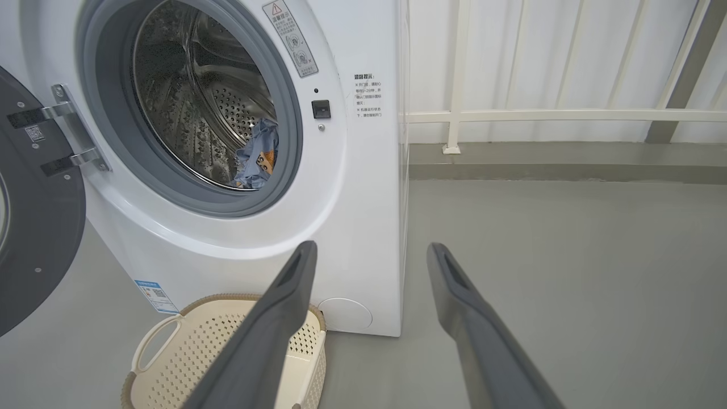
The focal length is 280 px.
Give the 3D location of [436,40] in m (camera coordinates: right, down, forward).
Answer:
(0.249, -0.568, 0.942)

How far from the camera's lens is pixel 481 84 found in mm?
1007

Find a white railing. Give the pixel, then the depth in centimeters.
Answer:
[539, 116], 99.3 centimeters

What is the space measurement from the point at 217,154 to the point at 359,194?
460 millimetres

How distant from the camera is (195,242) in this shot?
0.494 meters

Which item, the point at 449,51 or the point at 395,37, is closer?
the point at 395,37

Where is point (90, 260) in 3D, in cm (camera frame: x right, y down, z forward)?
(-88.7, 17.9, 85.8)

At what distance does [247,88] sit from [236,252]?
40.4cm

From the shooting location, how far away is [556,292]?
0.604 m

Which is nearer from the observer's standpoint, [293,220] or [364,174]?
[364,174]

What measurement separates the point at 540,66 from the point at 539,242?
0.641 m

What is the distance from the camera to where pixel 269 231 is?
1.505ft

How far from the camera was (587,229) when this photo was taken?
2.527ft

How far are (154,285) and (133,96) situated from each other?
1.243 feet

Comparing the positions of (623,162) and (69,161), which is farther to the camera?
(623,162)

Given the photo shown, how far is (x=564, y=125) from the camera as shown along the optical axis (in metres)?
1.067

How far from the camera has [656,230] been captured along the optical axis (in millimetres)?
735

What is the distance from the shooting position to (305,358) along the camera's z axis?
52.4cm
